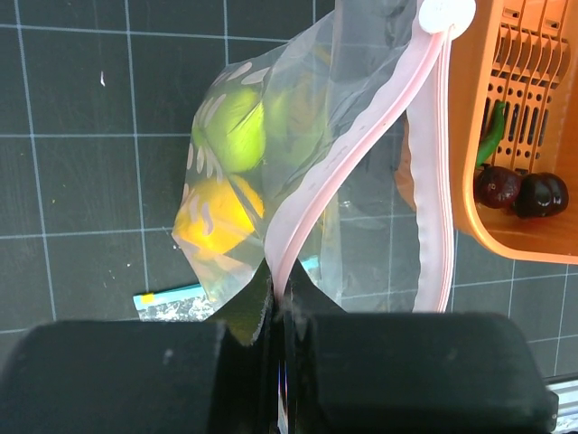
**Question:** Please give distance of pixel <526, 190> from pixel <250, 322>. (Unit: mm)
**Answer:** distance from pixel <526, 190> to pixel <250, 322> is roughly 483 mm

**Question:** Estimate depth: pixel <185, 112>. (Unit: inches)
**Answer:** Along the camera's viewing axis, pixel <185, 112> is 15.7 in out.

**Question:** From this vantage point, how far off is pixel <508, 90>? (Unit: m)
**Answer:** Pixel <508, 90> is at a depth of 0.465 m.

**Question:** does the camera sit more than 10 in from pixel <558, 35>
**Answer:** Yes.

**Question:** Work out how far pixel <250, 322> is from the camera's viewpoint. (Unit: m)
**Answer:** Relative to the camera, pixel <250, 322> sits at a depth of 0.080 m.

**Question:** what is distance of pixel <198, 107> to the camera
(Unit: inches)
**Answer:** Seen from the camera, pixel <198, 107> lies at a depth of 15.8 in.

